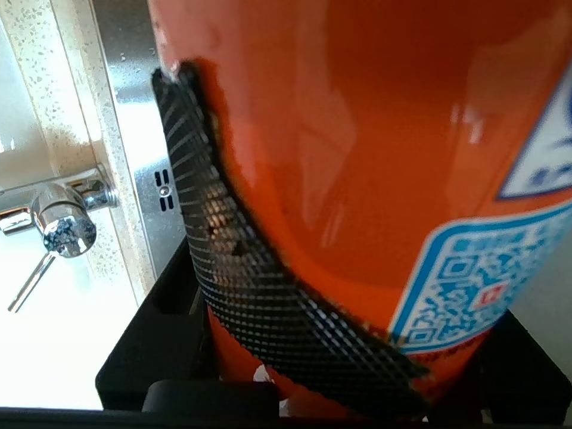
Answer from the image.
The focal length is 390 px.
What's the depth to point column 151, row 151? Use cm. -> 37.3 cm
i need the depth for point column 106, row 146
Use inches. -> 14.1 in
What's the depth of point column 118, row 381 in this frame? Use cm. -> 7.5 cm
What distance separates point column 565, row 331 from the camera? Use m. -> 0.296 m
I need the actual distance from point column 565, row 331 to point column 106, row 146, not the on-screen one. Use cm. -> 41.7 cm
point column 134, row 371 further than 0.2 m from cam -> No
